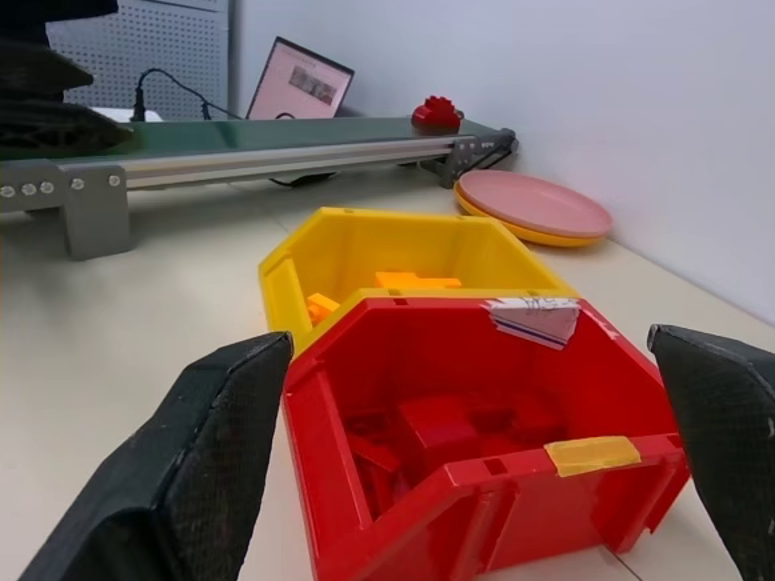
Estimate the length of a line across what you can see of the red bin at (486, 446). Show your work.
True span ≈ 12.7 cm
Opposite edges: (459, 299), (508, 565)
Apparent span = √((508 - 459)² + (565 - 299)²) = 270 px
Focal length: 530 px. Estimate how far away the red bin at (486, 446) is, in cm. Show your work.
Distance = focal length · true span / apparent span = 530 · 12.7 / 270 = 24.9 cm
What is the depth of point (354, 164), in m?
0.586
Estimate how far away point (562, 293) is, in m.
0.318
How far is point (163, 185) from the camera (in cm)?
41.9
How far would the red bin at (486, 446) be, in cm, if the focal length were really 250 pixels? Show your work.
Distance = focal length · true span / apparent span = 250 · 12.7 / 270 = 11.8 cm
